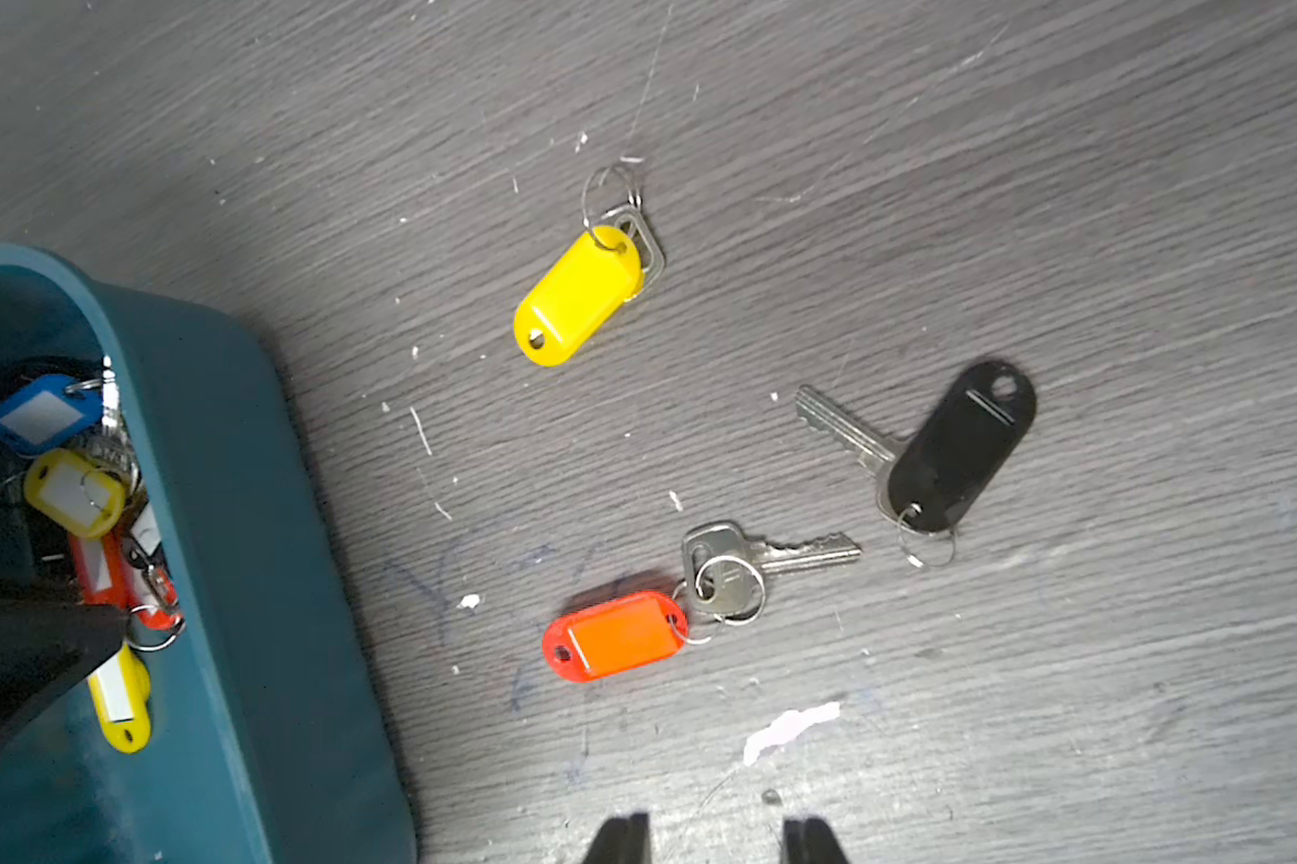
Operator: Which side of the yellow-tag key at pixel [609, 264], left or right as the camera sees it, would you poke so that it slides farther from the black-fob key at pixel [959, 446]?
Robot: right
Operator: If you packed items into a bag while scanning the picture left to right, would the black-fob key at pixel [959, 446] go in after the yellow-tag key at pixel [609, 264]?
Robot: yes
